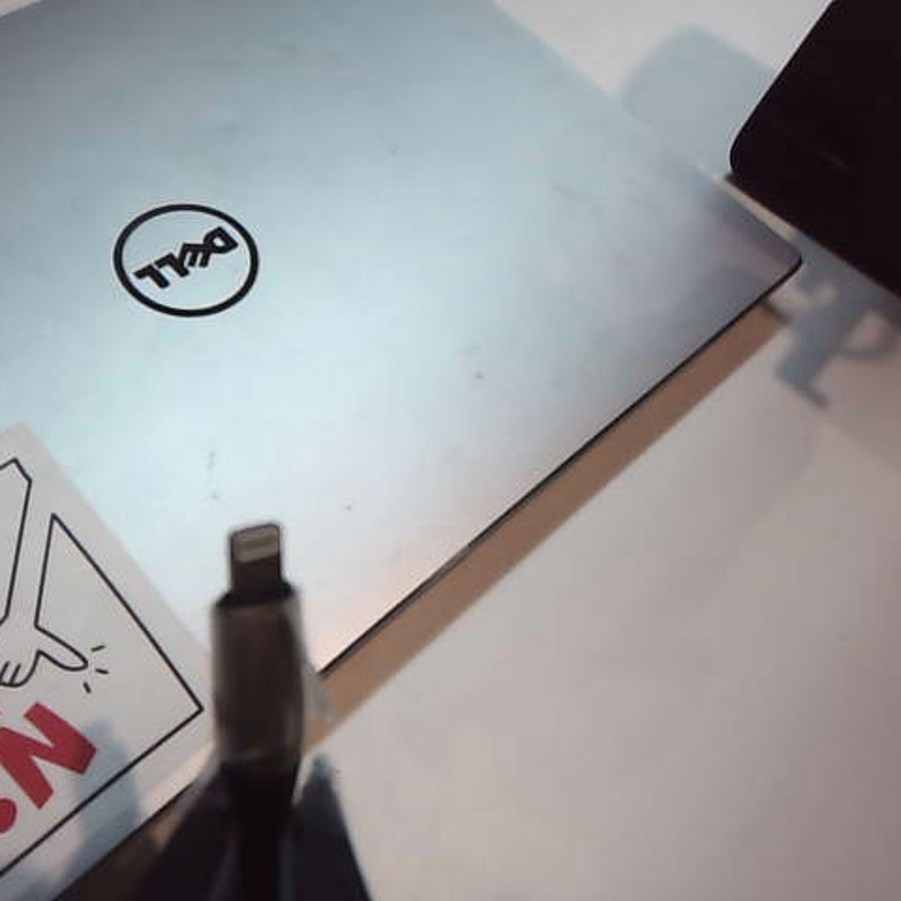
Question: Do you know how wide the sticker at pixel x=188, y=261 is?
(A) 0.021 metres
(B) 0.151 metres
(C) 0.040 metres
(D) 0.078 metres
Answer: C

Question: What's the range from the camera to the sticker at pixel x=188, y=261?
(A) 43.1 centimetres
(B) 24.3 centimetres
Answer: B

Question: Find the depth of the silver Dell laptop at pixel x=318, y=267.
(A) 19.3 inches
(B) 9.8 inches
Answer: B

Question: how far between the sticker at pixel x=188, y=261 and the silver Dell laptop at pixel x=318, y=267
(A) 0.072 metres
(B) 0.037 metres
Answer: B

